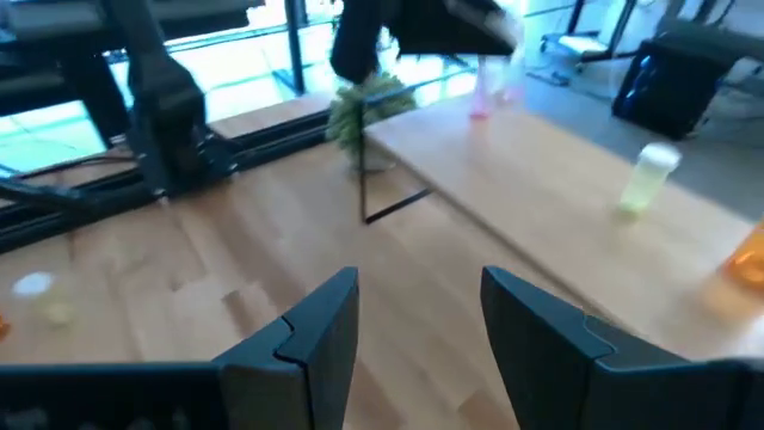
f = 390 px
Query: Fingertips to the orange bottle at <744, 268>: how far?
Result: 31.0 cm
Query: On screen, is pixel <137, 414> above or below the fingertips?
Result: below
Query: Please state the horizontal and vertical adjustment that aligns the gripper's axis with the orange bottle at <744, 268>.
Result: 25.3 cm right, 8.1 cm down
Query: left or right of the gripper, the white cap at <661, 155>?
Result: right
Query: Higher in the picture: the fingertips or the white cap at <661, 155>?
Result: the white cap at <661, 155>
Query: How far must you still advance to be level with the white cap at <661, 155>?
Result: 20.8 cm
